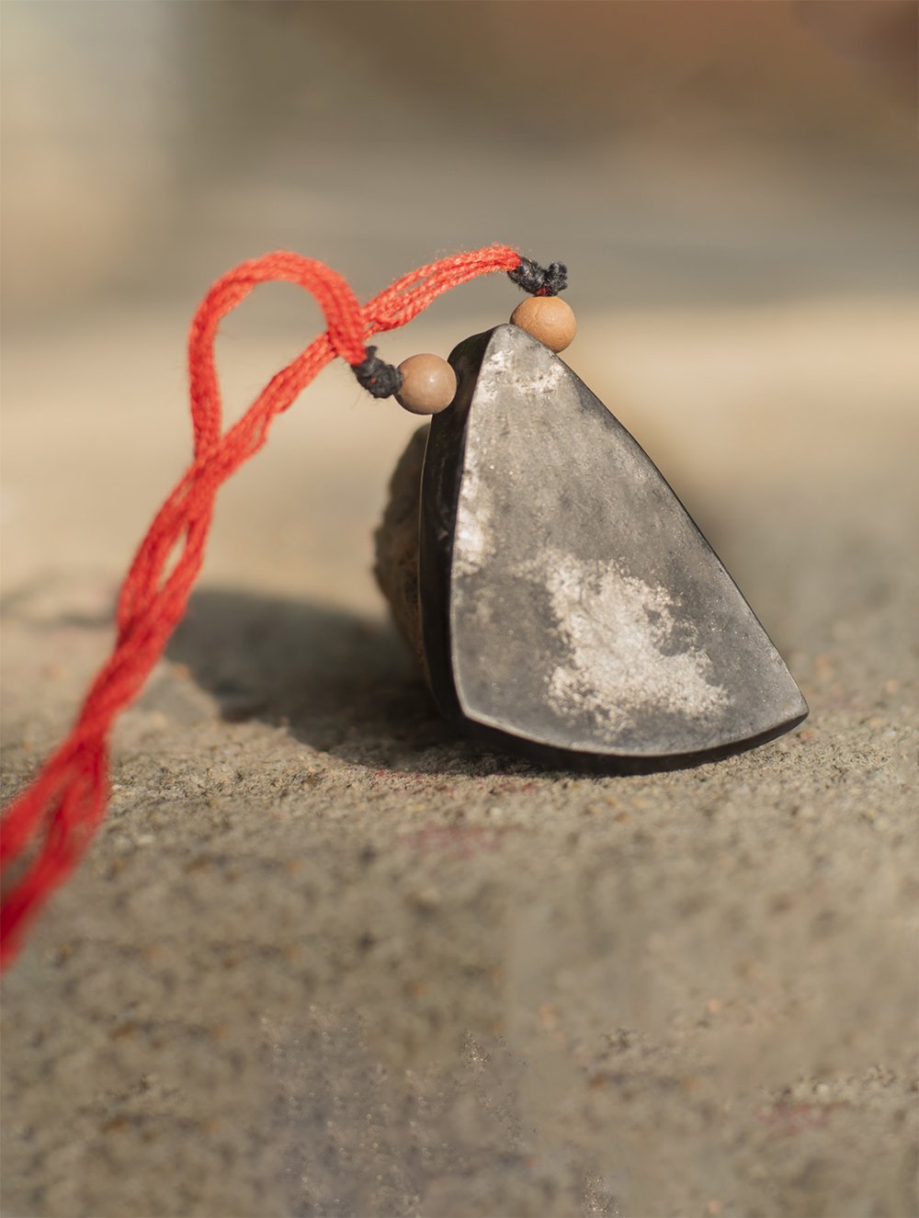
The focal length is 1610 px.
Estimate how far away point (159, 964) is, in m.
0.142
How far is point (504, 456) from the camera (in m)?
0.157
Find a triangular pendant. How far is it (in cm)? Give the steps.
Position in the image: (576, 581)
Edges: (452, 355), (693, 760)
Apparent span = √((693 - 452)² + (760 - 355)²) = 471 px
Real span ≈ 4.6 cm
Distance from the camera = focal length · real span / apparent span = 1610 · 4.6 / 471 = 15.7 cm
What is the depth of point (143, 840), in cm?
14.9
